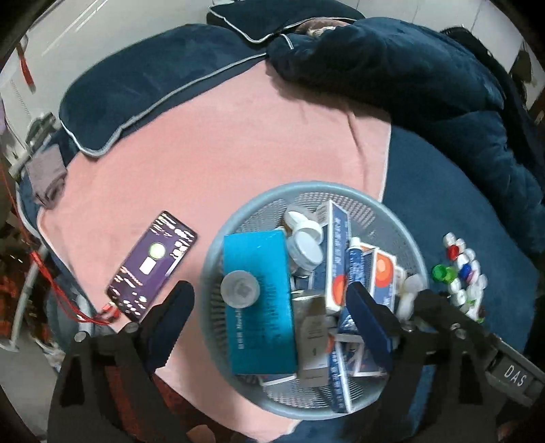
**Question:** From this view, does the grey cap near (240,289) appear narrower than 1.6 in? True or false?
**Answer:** True

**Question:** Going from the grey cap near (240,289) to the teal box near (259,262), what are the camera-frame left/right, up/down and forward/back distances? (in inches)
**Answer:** Right by 0.5 in, then up by 0.6 in, then forward by 0.9 in

